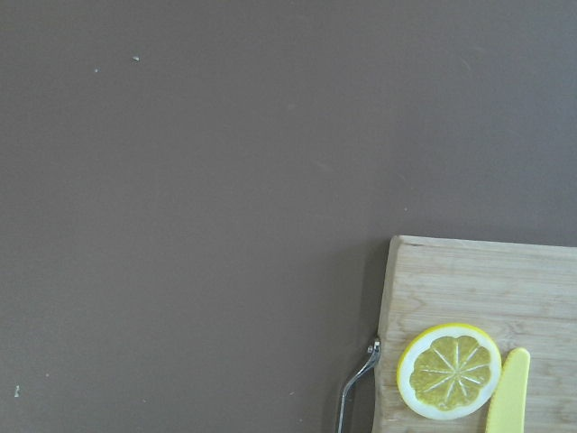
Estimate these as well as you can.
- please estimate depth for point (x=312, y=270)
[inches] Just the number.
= 9.4
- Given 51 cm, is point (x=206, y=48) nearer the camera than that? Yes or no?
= yes
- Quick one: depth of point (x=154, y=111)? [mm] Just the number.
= 221
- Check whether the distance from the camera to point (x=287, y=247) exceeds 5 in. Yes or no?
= yes
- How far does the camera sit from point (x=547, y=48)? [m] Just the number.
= 0.222
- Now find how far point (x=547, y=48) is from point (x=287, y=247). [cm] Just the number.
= 17.6
